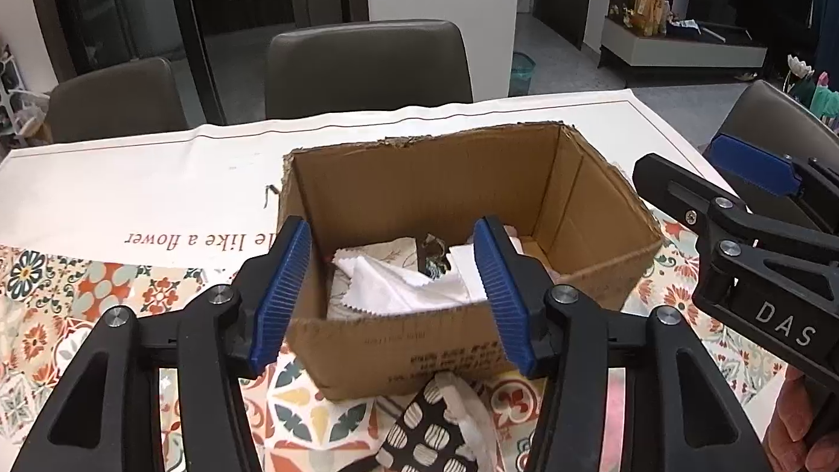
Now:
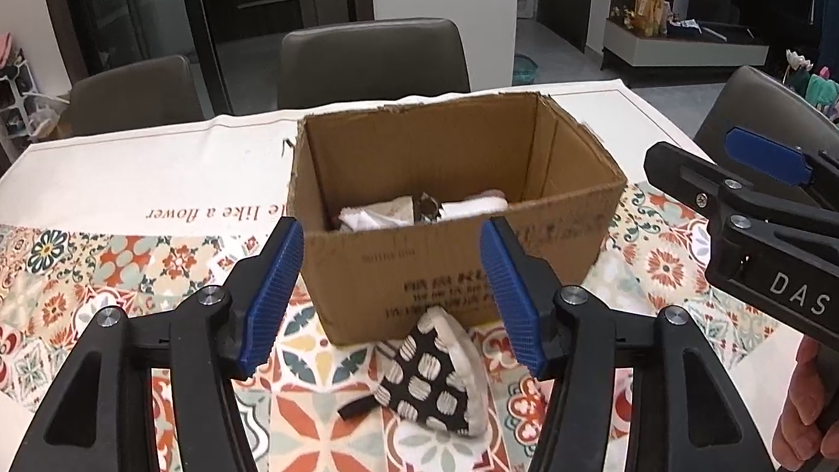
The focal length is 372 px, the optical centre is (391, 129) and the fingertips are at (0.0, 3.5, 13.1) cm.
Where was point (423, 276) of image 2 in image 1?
[432, 350]
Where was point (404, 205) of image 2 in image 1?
[407, 248]
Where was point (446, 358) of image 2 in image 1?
[456, 431]
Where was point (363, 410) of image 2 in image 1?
[364, 470]
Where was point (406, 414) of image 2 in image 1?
out of view
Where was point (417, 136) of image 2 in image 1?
[422, 171]
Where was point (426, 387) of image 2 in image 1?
[433, 454]
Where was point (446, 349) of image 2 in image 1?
[456, 421]
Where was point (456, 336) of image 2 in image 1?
[465, 405]
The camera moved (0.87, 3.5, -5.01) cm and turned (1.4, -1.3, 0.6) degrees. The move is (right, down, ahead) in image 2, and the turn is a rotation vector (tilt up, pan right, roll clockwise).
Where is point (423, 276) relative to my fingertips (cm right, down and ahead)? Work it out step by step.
In image 1: (432, 350)
Lens distortion: too large to triangulate
Estimated depth: about 23.4 cm
Right of the camera: about 2.1 cm
Down from the camera: about 9.8 cm
From the fingertips = (right, down, depth) - fingertips = (2.1, 9.8, 23.4) - (0.0, 3.5, 13.1) = (2.1, 6.3, 10.3) cm
Would the fingertips close on that exact spot? no
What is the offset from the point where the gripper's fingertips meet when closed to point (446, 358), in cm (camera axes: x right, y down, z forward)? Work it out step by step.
In image 1: (456, 431)
Lens distortion: too large to triangulate
Estimated depth: about 21.7 cm
Right of the camera: about 3.7 cm
Down from the camera: about 15.7 cm
From the fingertips = (right, down, depth) - fingertips = (3.7, 15.7, 21.7) - (0.0, 3.5, 13.1) = (3.7, 12.2, 8.6) cm
Would the fingertips close on that exact spot? no
